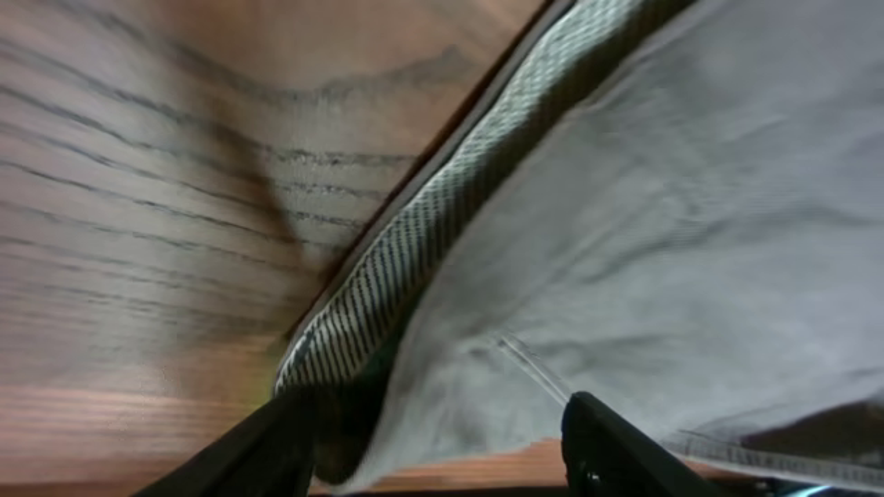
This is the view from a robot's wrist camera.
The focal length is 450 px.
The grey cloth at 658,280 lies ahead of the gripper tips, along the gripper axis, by 3cm.
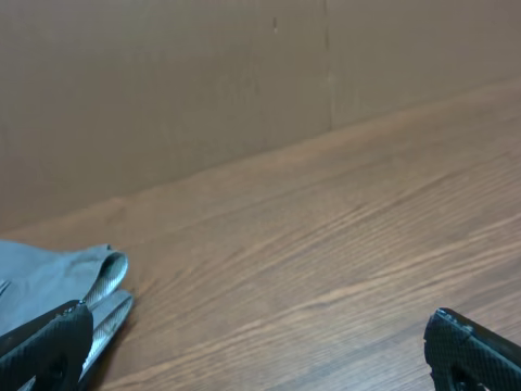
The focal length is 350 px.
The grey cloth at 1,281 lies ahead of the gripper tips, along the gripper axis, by 21cm.
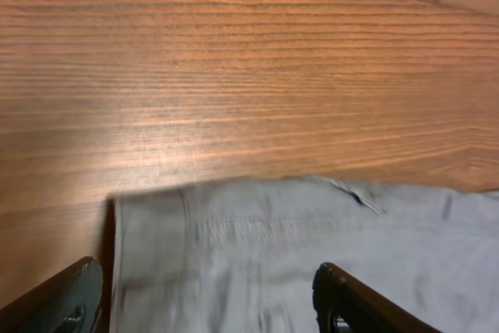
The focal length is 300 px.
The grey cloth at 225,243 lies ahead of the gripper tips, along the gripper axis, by 9cm.
